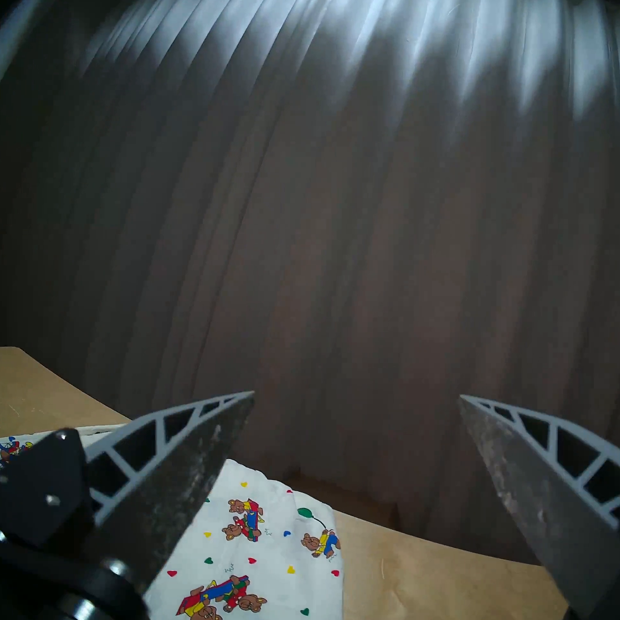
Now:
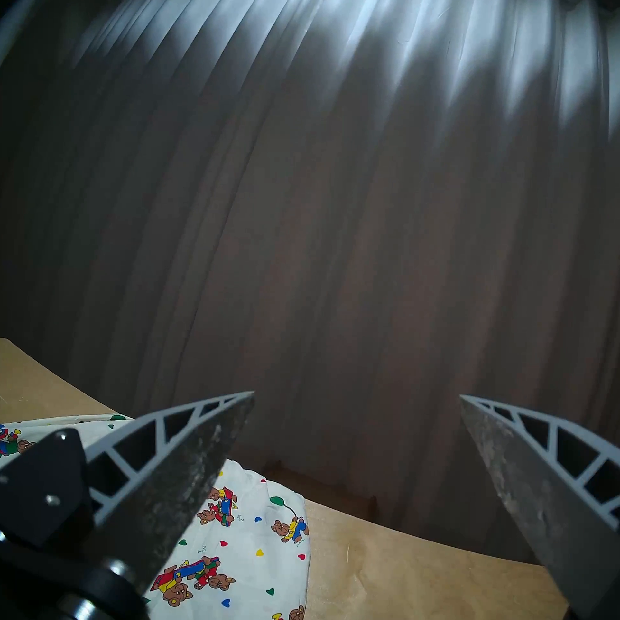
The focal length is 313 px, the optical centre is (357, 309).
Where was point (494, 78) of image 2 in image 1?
[506, 73]
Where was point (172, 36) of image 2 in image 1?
[180, 41]
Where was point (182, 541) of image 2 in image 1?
[207, 557]
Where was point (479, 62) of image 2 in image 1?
[491, 58]
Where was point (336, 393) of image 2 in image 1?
[355, 397]
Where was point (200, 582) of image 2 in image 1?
[229, 604]
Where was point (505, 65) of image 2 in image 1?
[516, 60]
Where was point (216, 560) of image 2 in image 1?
[245, 579]
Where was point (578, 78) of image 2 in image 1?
[590, 72]
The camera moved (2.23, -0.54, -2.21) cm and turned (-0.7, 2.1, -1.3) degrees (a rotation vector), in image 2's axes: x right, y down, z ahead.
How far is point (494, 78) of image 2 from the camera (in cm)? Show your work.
In image 1: (506, 73)
Lens distortion: too large to triangulate
Depth ≈ 108.4 cm
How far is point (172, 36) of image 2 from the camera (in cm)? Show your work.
In image 1: (180, 41)
Lens distortion: too large to triangulate
Depth ≈ 127.9 cm
